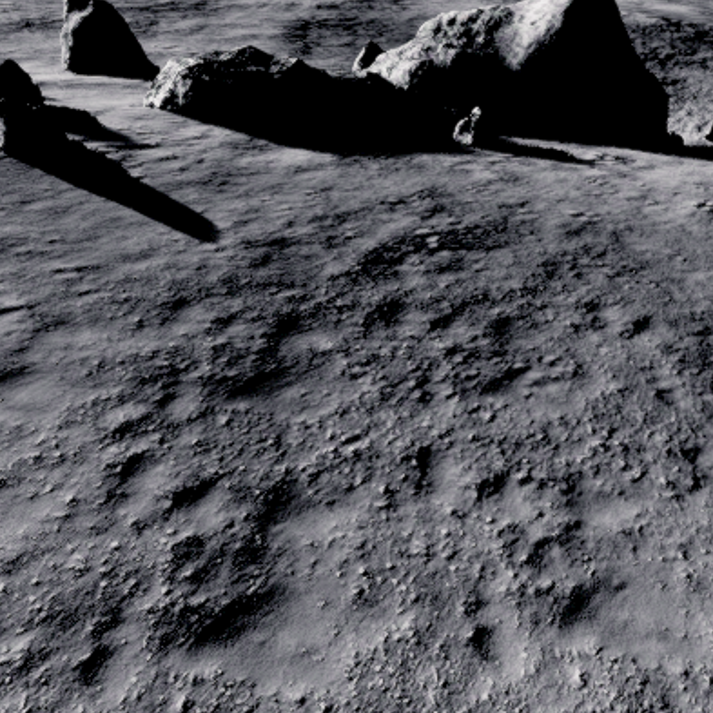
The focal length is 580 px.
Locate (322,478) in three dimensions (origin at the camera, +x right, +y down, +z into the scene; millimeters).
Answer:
(-472, 1723, 8016)

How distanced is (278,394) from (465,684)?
5176 mm

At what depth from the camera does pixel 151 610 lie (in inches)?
251

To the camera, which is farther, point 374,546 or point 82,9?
point 82,9

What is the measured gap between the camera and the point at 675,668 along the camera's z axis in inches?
233

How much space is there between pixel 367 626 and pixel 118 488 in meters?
3.82

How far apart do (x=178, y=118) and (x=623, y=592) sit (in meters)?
21.0

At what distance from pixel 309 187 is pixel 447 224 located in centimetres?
402

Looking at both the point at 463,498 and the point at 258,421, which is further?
the point at 258,421

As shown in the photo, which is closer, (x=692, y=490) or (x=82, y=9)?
(x=692, y=490)

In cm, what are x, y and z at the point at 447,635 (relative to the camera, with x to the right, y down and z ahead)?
(102, 313, 619)

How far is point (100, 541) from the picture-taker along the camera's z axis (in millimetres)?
7081

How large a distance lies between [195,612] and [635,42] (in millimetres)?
77749

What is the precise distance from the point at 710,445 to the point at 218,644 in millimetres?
7732

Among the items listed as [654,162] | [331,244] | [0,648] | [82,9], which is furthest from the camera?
[82,9]

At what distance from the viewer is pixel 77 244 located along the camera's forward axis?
12.9 metres

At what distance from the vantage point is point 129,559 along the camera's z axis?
6.89m

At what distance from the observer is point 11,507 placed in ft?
24.4

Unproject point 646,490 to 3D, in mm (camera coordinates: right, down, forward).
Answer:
(4155, 1934, 8003)

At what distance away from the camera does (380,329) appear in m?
11.0

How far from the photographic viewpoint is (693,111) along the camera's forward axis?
49752 mm

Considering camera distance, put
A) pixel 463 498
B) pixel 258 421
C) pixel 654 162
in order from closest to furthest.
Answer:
pixel 463 498 < pixel 258 421 < pixel 654 162

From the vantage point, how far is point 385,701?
560 cm
